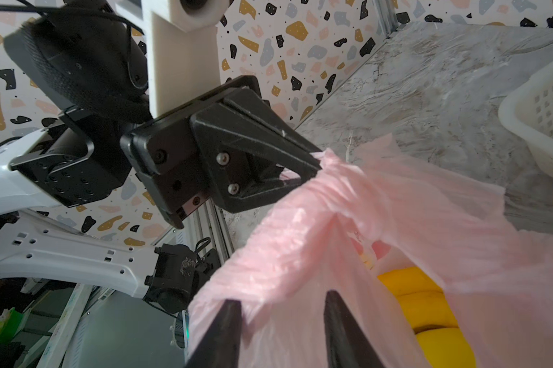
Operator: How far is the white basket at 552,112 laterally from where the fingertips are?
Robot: Right by 31.6 centimetres.
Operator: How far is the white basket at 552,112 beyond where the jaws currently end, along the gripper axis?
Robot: Around 22.3 centimetres.
